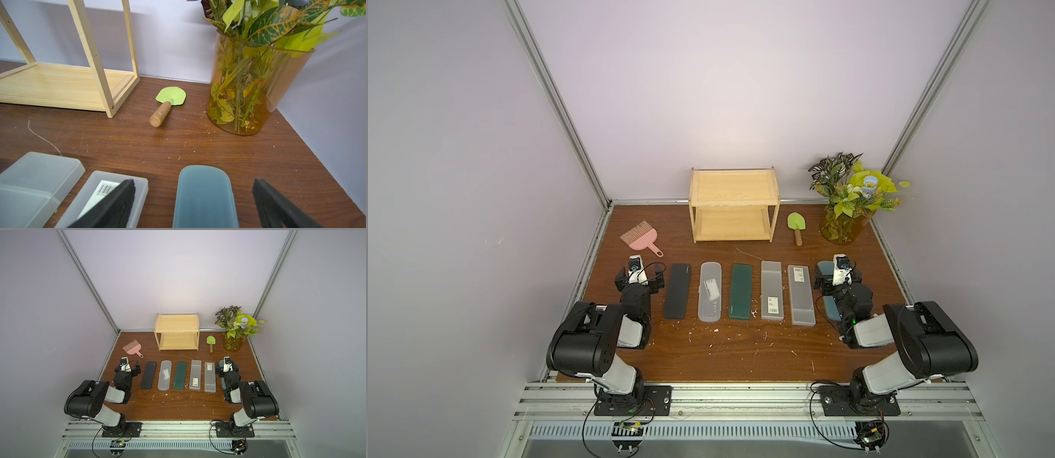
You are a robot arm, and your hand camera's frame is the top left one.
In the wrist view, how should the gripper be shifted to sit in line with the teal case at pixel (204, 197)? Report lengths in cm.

Aligning the claw with the teal case at pixel (204, 197) in the gripper's frame takes 1.9cm right and 7.6cm down.

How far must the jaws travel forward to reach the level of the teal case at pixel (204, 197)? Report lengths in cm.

The approach depth from the fingertips to the teal case at pixel (204, 197) is about 4.1cm.

